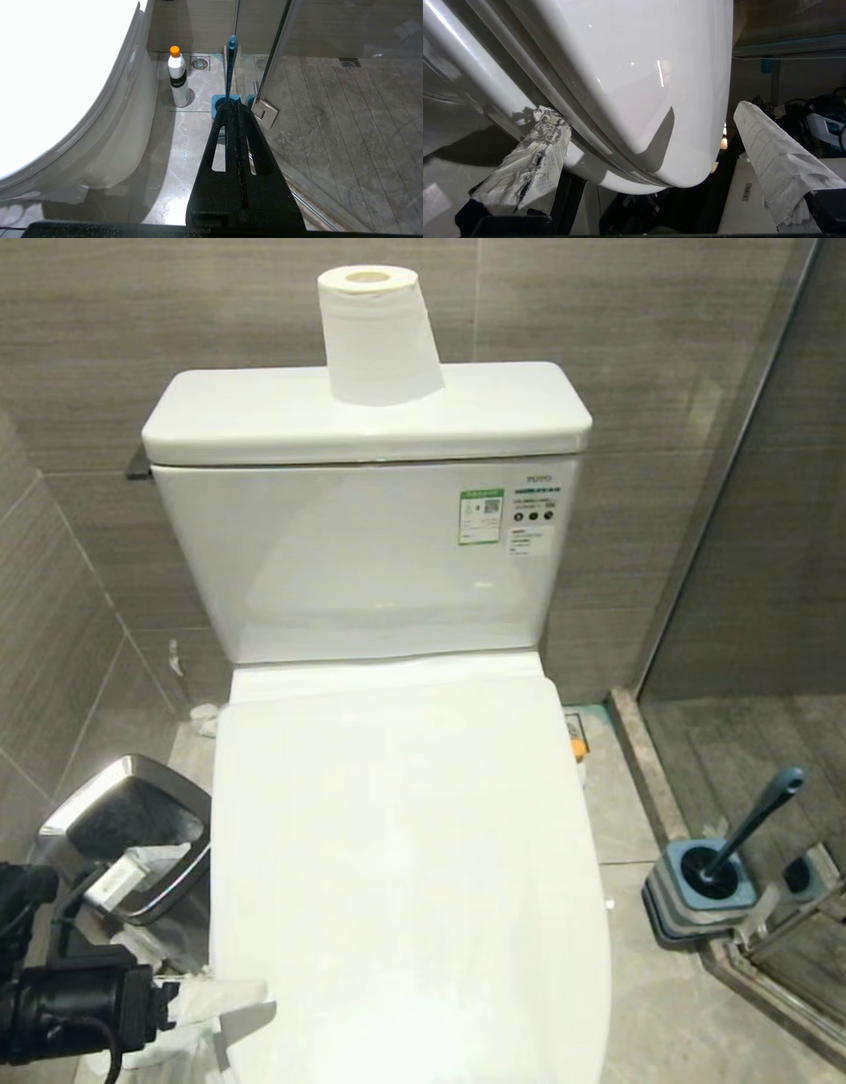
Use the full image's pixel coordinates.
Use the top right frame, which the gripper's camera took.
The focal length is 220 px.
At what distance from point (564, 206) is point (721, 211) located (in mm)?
267

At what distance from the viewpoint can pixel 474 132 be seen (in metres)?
0.47

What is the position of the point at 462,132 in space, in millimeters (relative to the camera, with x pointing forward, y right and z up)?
(447, -355, -25)

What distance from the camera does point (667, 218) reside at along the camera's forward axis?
1.426 feet

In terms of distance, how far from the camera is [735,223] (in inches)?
12.48

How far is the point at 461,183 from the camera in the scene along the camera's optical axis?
45.4cm

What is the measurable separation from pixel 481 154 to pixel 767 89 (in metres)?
1.23

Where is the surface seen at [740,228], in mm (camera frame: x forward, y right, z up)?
(308, 151, -153)

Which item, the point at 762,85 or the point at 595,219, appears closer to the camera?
the point at 595,219

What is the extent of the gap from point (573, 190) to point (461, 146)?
262 millimetres

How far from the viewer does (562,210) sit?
0.38 meters

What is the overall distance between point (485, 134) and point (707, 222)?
1.610 ft

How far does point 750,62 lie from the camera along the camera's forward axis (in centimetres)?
112.0

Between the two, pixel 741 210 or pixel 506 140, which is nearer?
pixel 741 210

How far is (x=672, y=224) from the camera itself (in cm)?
42.1

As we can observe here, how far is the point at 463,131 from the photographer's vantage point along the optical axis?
0.45 metres

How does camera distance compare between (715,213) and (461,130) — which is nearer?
(715,213)

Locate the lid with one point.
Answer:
(634, 83)
